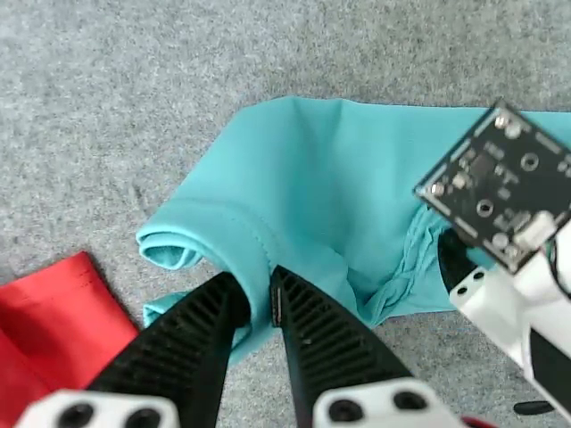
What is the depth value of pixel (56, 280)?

around 0.230 m

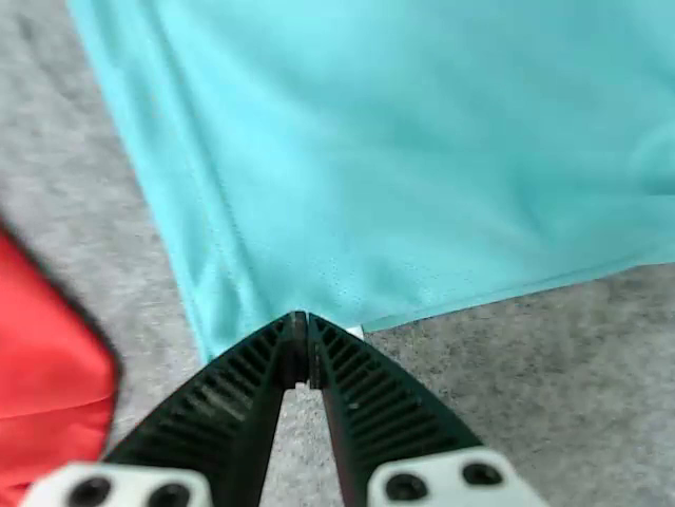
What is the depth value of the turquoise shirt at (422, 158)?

around 0.154 m

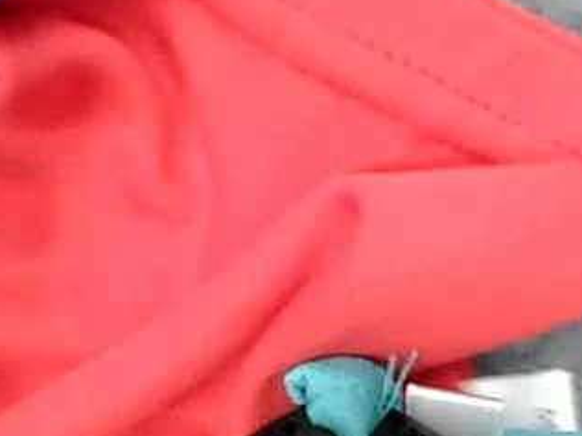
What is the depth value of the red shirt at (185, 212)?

around 0.122 m

